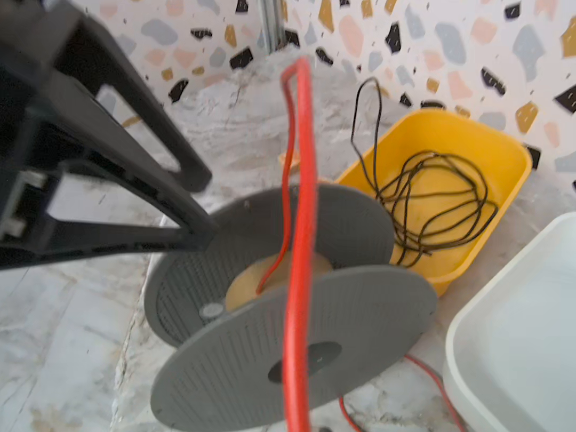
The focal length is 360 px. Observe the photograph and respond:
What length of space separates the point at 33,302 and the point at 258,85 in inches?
18.25

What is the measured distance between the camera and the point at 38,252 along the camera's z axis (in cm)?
13.6

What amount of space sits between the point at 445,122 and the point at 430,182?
0.074 metres

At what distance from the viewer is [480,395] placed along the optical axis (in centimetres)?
30.4

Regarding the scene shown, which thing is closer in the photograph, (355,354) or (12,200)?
(12,200)

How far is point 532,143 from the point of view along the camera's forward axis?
1.558 ft

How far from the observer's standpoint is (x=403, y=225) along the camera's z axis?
0.429 m

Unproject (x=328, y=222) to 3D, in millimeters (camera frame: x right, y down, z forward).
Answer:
(28, 5, 242)

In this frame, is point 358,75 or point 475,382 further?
point 358,75

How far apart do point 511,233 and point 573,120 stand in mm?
152

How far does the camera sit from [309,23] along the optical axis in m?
0.707

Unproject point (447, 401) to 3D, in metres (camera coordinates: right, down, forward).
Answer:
(0.141, 0.154, 0.298)

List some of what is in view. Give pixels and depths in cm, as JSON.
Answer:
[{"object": "grey spool", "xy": [232, 370], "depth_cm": 20.7}]

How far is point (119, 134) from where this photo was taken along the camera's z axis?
134 mm

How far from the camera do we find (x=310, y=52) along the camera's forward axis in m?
0.737

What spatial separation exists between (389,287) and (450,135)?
1.140 feet

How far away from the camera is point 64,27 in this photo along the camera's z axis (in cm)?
14.5

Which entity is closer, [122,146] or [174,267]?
[122,146]
